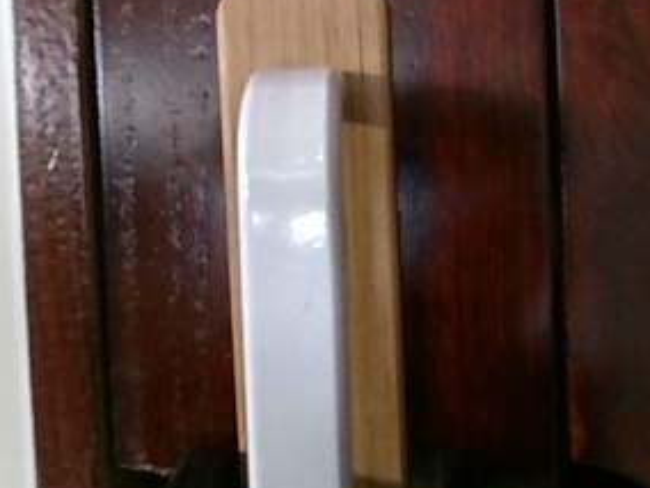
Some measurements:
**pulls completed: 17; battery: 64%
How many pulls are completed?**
17 pulls are completed.

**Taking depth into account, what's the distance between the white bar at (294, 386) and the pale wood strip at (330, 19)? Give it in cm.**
6.2

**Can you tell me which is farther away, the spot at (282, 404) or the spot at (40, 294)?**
spot at (40, 294)

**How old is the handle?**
I can't tell the handle's age from a photo.

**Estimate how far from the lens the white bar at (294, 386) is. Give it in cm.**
12.8

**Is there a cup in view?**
No, no cup.

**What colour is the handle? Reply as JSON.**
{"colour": "white"}

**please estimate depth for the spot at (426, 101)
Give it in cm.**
15.2

